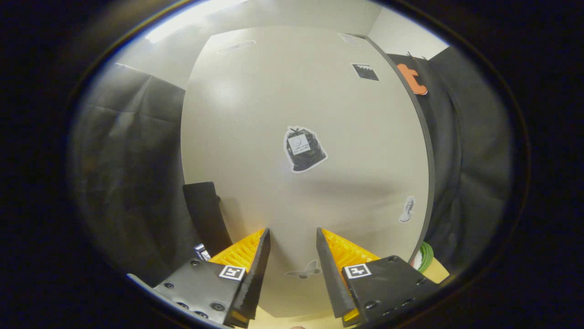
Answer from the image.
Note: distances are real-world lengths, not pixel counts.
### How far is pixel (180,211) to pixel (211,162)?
Approximately 0.587 metres

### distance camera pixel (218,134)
Approximately 0.163 metres

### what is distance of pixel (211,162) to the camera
Approximately 0.161 metres

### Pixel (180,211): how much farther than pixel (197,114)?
Approximately 0.342 metres

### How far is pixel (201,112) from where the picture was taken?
Approximately 0.162 metres

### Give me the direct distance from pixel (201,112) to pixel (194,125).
Approximately 0.024 metres

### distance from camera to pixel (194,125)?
Approximately 0.161 metres

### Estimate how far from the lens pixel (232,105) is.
Approximately 0.166 metres

